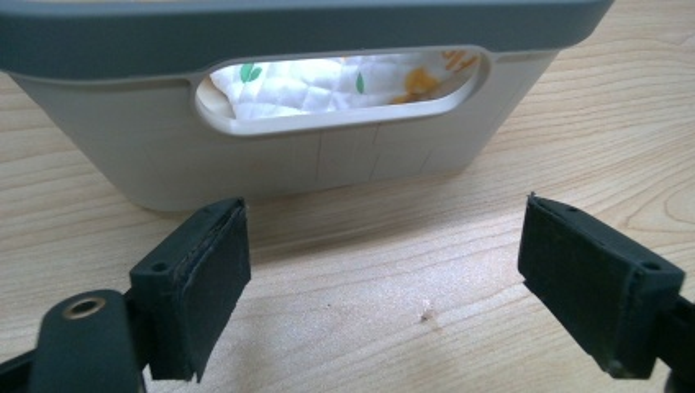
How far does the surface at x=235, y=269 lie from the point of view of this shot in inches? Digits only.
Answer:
3.4
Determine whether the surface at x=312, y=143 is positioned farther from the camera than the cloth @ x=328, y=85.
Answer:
no
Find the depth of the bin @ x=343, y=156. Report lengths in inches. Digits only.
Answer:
5.2
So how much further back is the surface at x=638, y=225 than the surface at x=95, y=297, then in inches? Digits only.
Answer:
4.3
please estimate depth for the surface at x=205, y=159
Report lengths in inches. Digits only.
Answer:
4.6
